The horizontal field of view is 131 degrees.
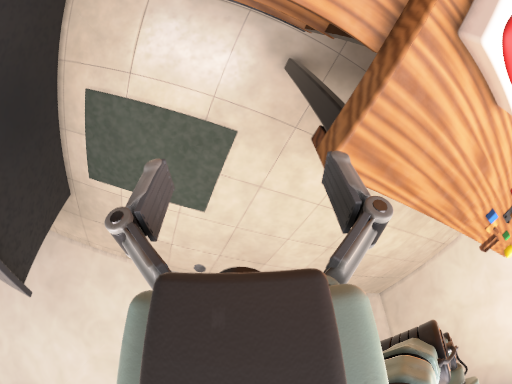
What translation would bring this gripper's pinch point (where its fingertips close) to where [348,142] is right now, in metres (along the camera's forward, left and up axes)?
(0.245, -0.175, 0.077)

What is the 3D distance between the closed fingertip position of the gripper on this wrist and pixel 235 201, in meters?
1.540

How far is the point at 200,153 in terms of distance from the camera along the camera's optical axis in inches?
53.18

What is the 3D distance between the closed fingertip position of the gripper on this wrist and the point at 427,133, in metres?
0.438

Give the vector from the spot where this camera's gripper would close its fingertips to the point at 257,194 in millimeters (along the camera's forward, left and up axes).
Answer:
(1489, -16, -32)

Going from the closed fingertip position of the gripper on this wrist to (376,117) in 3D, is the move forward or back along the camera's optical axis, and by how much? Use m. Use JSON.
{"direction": "forward", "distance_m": 0.207}

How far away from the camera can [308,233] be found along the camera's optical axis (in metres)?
1.983

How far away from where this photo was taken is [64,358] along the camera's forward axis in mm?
1151

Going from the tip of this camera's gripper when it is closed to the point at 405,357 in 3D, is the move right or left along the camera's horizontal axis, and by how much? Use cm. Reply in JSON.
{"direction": "right", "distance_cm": 13.2}

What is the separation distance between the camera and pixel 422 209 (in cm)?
52.7

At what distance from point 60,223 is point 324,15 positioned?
2863 mm

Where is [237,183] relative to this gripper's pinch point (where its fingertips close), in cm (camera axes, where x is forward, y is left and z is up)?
(141.1, 12.2, 4.5)

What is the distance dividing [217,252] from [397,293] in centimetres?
325.5

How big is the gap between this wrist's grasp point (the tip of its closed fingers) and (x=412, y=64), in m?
0.360

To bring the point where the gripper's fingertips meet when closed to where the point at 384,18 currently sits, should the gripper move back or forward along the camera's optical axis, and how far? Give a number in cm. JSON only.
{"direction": "forward", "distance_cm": 13.5}

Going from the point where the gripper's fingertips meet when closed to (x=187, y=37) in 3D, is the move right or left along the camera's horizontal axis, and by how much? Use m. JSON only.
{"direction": "left", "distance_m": 0.330}

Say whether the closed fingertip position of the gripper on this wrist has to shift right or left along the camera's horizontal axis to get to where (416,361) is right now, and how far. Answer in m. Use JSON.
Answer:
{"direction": "right", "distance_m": 0.138}

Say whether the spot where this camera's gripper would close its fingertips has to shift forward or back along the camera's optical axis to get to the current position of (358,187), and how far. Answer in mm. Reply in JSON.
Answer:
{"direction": "back", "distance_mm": 34}

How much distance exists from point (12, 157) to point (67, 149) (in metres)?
0.573

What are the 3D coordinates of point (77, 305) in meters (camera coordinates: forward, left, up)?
(1.602, 1.861, -1.183)
